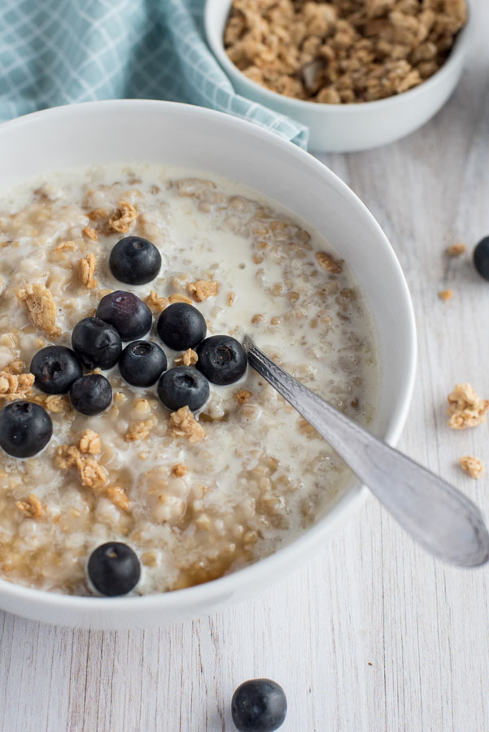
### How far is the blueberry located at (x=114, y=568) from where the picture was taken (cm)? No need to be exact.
Around 33 cm.

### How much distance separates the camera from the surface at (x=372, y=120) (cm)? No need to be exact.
Around 44 cm.

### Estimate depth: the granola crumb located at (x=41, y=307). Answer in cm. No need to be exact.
Around 36 cm.

